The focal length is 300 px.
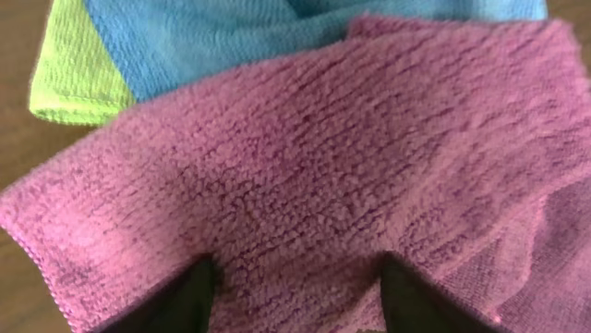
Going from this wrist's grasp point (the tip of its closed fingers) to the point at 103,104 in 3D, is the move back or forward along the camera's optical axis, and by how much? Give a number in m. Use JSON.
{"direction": "forward", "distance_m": 0.028}

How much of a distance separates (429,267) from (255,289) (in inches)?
2.38

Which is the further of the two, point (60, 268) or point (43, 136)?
point (43, 136)

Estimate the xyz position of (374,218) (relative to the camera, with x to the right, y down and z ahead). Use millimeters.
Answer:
(23, 15, 86)

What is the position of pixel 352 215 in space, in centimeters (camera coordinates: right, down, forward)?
(1.7, 1.4, 8.5)

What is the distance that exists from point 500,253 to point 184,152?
0.119m

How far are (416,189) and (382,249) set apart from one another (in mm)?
21

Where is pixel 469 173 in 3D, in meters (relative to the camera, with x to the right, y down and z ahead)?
(0.058, 0.003, 0.097)

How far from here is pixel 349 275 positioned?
0.090m

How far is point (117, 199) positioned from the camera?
9.7cm

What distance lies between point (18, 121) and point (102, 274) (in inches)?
3.40

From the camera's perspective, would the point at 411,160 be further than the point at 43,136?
No

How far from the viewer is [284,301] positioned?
92mm

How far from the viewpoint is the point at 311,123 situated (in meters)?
0.085

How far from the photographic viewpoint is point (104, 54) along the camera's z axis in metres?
0.127

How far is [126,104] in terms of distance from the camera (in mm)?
122

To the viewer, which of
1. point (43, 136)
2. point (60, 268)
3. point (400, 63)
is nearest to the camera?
point (400, 63)

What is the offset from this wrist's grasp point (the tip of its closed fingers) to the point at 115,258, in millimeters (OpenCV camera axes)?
(-60, -3, 6)

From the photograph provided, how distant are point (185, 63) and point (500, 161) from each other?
0.109m

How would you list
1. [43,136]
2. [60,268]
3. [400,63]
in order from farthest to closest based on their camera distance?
[43,136] > [60,268] > [400,63]

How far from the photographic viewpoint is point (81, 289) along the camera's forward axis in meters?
0.102

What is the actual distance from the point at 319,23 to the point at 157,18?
5.2cm

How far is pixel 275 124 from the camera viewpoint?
0.283 ft

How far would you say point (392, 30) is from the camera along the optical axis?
0.280 ft

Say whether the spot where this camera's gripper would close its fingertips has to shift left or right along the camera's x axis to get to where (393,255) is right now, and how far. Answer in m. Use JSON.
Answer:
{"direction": "right", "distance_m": 0.031}

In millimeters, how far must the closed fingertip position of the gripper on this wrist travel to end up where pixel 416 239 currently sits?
44
